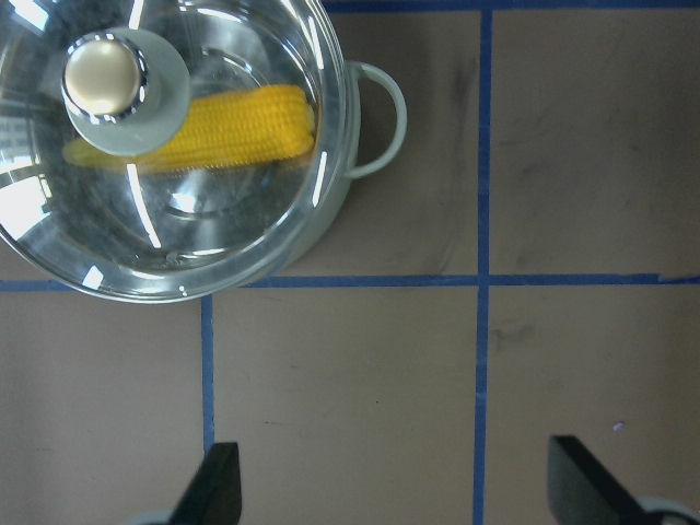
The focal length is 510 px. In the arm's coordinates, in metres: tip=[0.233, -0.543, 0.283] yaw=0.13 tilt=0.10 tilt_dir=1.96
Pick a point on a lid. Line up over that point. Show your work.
Lid: pixel (156, 185)
Where the gripper would land: (376, 330)
Gap right in the image ≈ -0.166 m
Gap up in the image ≈ 0.122 m
Image right, in the arm's axes = (cos(yaw), sin(yaw)) = (cos(0.13), sin(0.13)) = (0.992, 0.130)
Image up, in the arm's axes = (-sin(yaw), cos(yaw)) = (-0.130, 0.992)
Move = gap right × image right + gap up × image up = -0.166 × (0.992, 0.130) + 0.122 × (-0.130, 0.992) = (-0.181, 0.099) m
Target = tip + move = (0.233, -0.543) + (-0.181, 0.099) = (0.052, -0.444) m
Distance to move = √((-0.181)² + 0.099²) = 0.206 m
Lined up already (within 0.02 m)? 0.206 ≥ 0.02, so no
